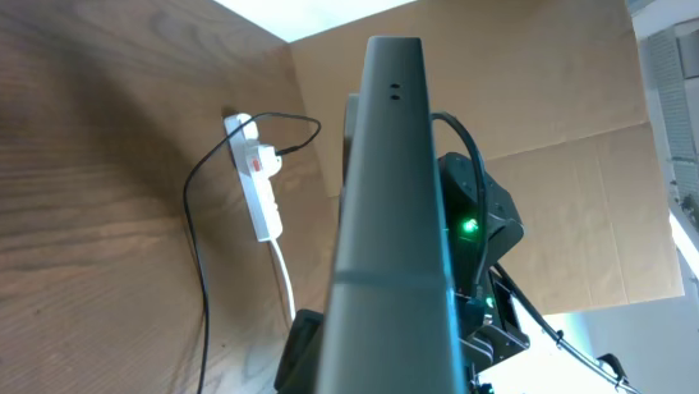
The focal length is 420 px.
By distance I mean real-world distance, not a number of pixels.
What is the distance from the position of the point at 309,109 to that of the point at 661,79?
2963mm

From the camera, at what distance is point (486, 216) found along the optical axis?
23.6 centimetres

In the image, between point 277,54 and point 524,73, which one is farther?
point 277,54

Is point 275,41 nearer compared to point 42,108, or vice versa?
point 42,108

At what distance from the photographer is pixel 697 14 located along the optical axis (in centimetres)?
238.1

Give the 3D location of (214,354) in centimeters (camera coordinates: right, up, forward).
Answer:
(-16.2, -18.9, 50.8)

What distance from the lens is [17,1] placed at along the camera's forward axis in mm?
362

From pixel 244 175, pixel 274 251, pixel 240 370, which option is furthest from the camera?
pixel 274 251

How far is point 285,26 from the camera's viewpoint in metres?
0.947

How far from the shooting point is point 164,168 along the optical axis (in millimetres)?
498

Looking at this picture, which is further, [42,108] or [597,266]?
[597,266]

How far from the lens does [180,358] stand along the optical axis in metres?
0.455

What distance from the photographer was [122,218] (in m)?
0.420

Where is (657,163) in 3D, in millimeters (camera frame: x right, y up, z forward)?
(673, 74, 868)

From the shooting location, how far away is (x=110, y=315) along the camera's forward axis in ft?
1.251

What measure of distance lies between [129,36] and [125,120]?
11.2cm

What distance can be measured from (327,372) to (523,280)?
102.8cm

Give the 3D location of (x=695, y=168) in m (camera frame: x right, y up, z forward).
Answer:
(2.247, 0.186, 2.563)

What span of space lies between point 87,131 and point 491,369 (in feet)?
1.361

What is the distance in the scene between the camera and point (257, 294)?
2.094 ft

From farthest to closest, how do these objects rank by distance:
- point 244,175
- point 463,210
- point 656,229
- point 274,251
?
point 656,229
point 274,251
point 244,175
point 463,210

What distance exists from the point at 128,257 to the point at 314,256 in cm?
51.3

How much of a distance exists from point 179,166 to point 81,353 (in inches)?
9.55
